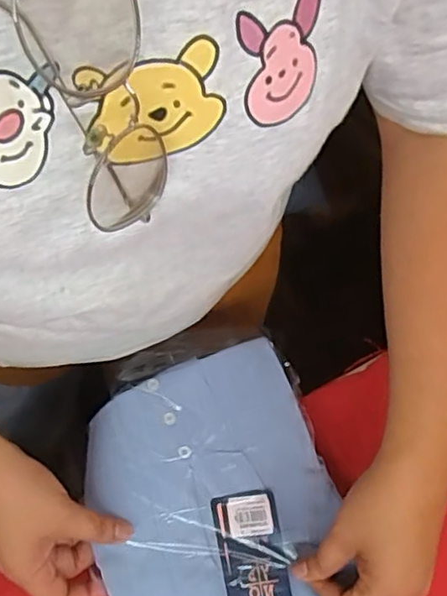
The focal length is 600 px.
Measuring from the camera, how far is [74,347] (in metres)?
0.43

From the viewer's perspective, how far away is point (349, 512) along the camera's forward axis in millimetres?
412

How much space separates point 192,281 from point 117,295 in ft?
0.20

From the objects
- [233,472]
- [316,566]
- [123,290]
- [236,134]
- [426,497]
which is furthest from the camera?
[233,472]

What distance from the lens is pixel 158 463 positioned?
0.49m

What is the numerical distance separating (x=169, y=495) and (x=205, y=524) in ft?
0.12

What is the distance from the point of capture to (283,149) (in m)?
0.29

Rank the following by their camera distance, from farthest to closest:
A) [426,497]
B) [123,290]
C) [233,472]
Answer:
[233,472] → [426,497] → [123,290]

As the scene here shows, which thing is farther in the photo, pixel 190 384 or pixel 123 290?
pixel 190 384

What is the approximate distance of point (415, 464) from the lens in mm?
392

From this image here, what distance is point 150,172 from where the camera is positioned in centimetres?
27.5

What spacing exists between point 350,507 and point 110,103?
12.17 inches

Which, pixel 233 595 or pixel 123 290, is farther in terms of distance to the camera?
pixel 233 595

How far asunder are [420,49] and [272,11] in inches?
4.62

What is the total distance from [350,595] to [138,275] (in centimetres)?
26.9

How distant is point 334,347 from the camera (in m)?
0.94

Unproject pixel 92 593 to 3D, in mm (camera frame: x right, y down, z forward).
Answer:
(-104, 235, 456)

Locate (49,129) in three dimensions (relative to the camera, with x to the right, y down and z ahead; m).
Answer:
(-0.073, -0.069, 0.255)

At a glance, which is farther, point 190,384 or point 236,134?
point 190,384

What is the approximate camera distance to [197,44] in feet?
0.78

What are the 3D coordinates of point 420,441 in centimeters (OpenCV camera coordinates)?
(13.1, 9.5, 39.1)

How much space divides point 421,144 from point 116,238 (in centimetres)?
20.2

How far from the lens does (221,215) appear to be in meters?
0.32
